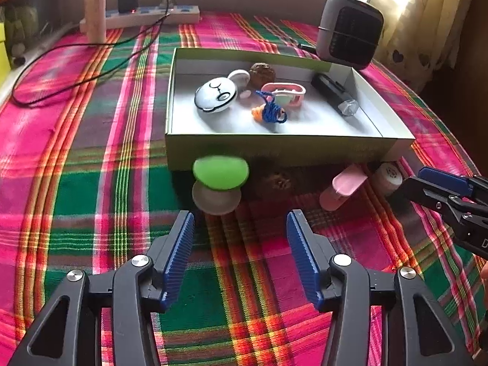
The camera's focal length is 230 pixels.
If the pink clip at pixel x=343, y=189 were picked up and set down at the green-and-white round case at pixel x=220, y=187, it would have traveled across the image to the left.
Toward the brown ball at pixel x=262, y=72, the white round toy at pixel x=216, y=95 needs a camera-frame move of 0.05 metres right, 0.04 metres up and 0.04 metres forward.
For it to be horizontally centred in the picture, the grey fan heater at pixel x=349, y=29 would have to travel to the left.
